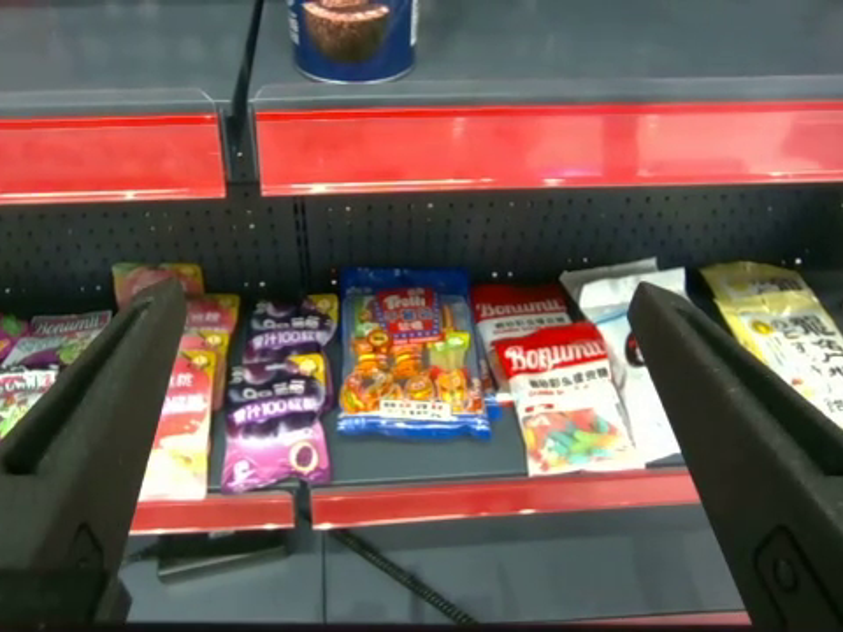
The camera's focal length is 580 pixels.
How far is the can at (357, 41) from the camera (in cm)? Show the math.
Real size ~ 6.1 cm
Edges: (292, 41), (415, 41)
Size in pixels = 415 - 292 = 123 px
Depth = focal length * real size / size in pixels = 580 * 6.1 / 123 = 28.8 cm
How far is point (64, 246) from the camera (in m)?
0.699
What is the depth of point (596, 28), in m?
0.337
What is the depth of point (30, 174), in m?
0.278
